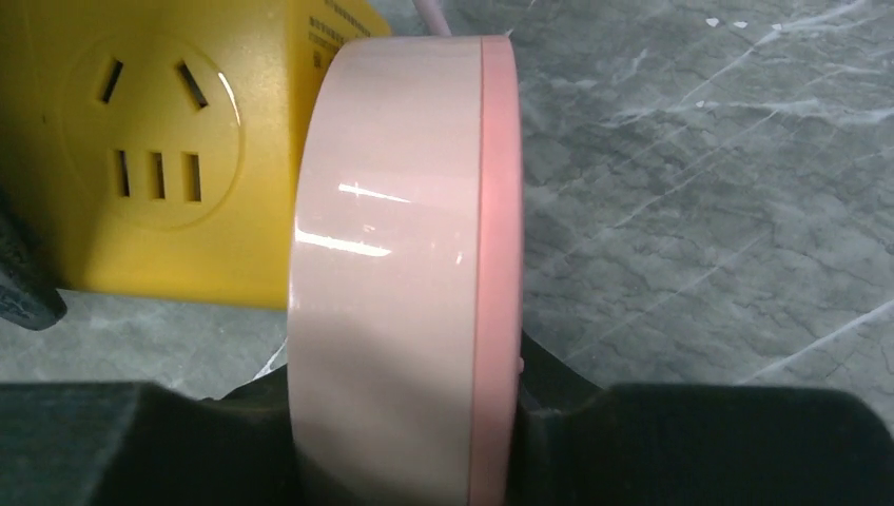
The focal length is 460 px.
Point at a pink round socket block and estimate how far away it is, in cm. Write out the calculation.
Location: (405, 281)
Endpoints: (291, 266), (521, 272)
Size in pixels = √((521 - 291)² + (272 - 266)²) = 230 px
Real size ≈ 3.2 cm
Depth = focal length × real size / size in pixels = 460 × 3.2 / 230 = 6.4 cm
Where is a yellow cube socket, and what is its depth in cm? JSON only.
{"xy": [159, 90], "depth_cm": 7.0}
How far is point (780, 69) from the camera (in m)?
0.18
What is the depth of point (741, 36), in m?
0.18
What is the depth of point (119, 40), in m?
0.07
